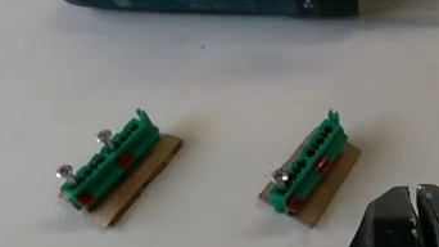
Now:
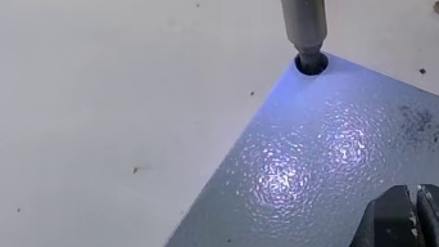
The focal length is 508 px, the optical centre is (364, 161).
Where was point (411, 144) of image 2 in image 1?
out of view
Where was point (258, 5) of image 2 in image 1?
out of view
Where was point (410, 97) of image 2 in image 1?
out of view
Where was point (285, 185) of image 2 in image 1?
out of view
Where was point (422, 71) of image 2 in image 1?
out of view
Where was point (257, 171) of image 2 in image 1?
out of view
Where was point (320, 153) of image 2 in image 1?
out of view
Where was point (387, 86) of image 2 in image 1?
out of view
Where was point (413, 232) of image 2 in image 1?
on the gripper
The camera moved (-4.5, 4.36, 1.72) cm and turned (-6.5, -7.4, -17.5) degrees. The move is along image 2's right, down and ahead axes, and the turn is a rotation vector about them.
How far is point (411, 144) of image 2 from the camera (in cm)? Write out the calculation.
Match in image 1: out of view, so can't triangulate
Depth ≈ 11.2 cm
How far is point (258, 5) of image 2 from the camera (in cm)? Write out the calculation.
Match in image 1: out of view, so can't triangulate
Depth ≈ 20.6 cm
